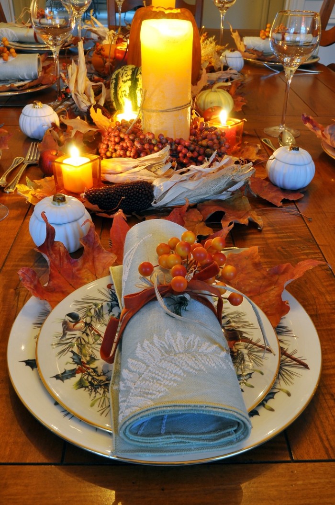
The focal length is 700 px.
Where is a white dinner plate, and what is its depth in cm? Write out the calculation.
Pixel: (100, 442)
Opposite edges: (15, 386), (317, 384)
Span in pixels = sqrt((317 - 15)^2 + (386 - 384)^2) = 302 px
Actual span ≈ 28.1 cm
Distance = focal length * actual span / span in pixels = 700 * 28.1 / 302 = 65.1 cm
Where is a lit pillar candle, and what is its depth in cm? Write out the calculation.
Pixel: (167, 76)
Opposite edges: (166, 18), (167, 136)
Span in pixels = sqrt((167 - 166)^2 + (136 - 18)^2) = 118 px
Actual span ≈ 16.9 cm
Distance = focal length * actual span / span in pixels = 700 * 16.9 / 118 = 100.3 cm
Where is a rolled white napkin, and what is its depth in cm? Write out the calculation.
Pixel: (171, 369)
Opposite edges: (143, 222), (187, 452)
Span in pixels = sqrt((187 - 143)^2 + (452 - 222)^2) = 234 px
Actual span ≈ 20.0 cm
Distance = focal length * actual span / span in pixels = 700 * 20.0 / 234 = 59.8 cm
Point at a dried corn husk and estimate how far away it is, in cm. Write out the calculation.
Pixel: (202, 183)
Opposite edges: (154, 195), (254, 169)
Span in pixels = sqrt((254 - 154)^2 + (195 - 169)^2) = 103 px
Actual span ≈ 13.9 cm
Distance = focal length * actual span / span in pixels = 700 * 13.9 / 103 = 94.5 cm
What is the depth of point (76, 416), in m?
0.612
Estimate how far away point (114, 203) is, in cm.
91.8
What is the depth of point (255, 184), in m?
1.001
